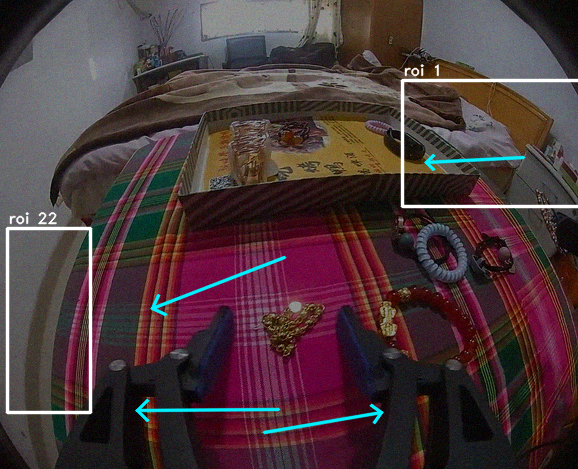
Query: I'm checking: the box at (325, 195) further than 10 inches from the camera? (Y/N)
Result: N.
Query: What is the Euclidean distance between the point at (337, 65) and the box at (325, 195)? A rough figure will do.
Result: 80 inches.
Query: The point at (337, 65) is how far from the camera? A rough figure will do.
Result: 54 inches.
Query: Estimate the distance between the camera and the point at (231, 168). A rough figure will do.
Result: 6 inches.
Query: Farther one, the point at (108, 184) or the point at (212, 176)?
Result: The point at (108, 184).
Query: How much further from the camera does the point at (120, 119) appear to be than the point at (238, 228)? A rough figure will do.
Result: 10 inches.
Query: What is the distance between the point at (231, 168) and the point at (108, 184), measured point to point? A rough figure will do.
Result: 19 inches.
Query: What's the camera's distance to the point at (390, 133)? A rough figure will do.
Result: 10 inches.
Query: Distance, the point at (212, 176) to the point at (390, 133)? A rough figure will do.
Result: 10 inches.
